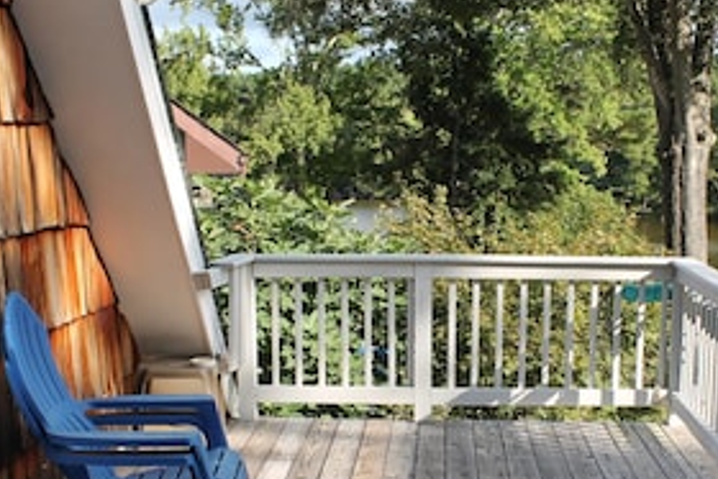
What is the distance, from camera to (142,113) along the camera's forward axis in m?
4.45

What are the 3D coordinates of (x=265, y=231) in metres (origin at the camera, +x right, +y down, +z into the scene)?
(-0.57, -0.04, 7.47)

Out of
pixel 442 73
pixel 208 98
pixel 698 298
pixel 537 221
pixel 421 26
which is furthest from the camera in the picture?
pixel 208 98

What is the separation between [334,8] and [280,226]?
775 cm

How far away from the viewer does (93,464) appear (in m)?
3.54

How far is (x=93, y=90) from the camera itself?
4427 mm

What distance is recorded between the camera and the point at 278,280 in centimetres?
625

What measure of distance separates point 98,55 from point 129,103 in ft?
0.69

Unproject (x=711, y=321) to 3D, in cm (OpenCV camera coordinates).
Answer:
(158, 37, 533)

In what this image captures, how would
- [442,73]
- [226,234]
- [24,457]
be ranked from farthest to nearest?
1. [442,73]
2. [226,234]
3. [24,457]

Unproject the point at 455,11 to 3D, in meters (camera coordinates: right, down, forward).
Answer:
(1.12, -2.62, 14.14)

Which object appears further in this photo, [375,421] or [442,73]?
[442,73]

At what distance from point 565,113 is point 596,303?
17020 mm

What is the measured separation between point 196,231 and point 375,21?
10524 millimetres

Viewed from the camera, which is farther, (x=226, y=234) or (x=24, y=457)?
(x=226, y=234)

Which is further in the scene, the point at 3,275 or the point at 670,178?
the point at 670,178

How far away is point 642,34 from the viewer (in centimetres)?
1229

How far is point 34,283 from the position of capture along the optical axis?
4.32 m

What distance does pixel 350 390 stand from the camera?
6.25 meters

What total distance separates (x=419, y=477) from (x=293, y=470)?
57 centimetres

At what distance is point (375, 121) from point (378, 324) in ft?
48.6

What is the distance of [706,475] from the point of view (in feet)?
16.7

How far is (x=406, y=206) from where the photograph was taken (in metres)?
11.2
